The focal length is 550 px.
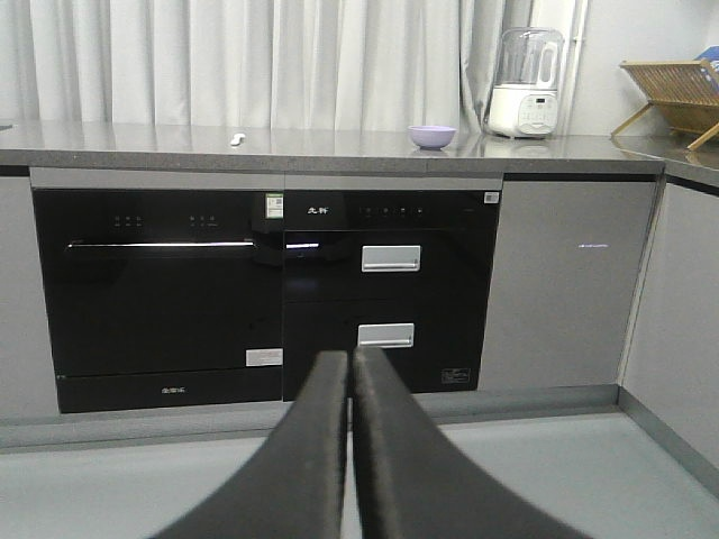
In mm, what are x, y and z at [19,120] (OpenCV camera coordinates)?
(-1058, -406, 1813)

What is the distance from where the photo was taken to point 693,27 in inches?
82.50

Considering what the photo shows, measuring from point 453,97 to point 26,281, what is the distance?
148.2 centimetres

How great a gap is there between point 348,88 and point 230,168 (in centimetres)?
75.4

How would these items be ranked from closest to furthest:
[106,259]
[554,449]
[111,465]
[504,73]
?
[106,259] → [111,465] → [554,449] → [504,73]

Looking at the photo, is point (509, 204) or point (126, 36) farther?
point (126, 36)

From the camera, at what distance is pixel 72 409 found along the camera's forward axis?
1.498 meters

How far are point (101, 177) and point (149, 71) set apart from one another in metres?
0.691

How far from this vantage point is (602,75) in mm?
2103

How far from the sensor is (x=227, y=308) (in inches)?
58.27

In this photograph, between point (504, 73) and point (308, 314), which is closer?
point (308, 314)

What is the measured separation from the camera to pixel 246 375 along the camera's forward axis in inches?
61.31

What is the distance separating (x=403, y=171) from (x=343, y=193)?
0.548ft

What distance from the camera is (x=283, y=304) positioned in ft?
4.948

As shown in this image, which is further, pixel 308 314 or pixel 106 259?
pixel 308 314

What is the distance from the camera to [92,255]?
1370 mm

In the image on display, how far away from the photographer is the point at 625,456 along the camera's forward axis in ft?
5.228

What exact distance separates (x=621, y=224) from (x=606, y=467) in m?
0.679

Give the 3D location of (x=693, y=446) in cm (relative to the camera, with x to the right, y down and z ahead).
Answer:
(91.0, 52.7, 147.8)

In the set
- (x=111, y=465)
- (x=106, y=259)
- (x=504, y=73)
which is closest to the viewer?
(x=106, y=259)

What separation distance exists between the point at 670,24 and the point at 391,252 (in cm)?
147.6

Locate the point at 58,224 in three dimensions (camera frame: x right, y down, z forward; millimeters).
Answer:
(-686, -53, 1335)

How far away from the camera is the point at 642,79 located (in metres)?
2.022
